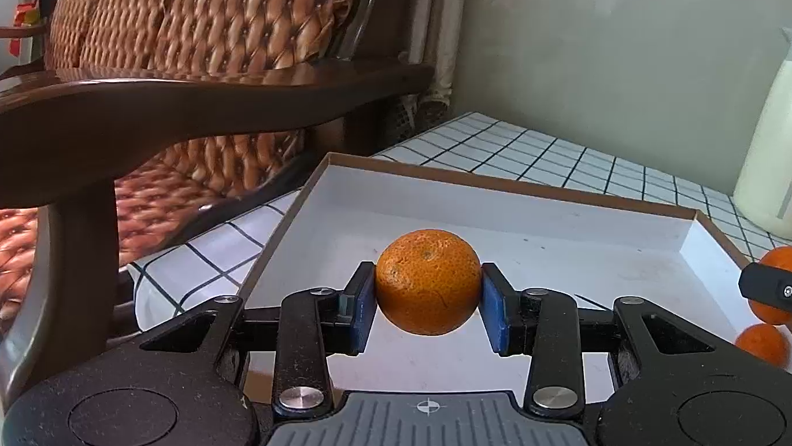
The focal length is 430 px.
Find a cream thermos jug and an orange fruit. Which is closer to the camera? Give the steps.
Cream thermos jug: pixel (790, 162), depth ≈ 38.8 cm
Orange fruit: pixel (427, 274), depth ≈ 12.7 cm
Comparison: 12.7 < 38.8
Closer: orange fruit
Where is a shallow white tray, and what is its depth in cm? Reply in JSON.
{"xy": [600, 248], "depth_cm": 34.1}
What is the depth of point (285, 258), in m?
0.23
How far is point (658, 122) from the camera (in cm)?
58.5
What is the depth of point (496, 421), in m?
0.06
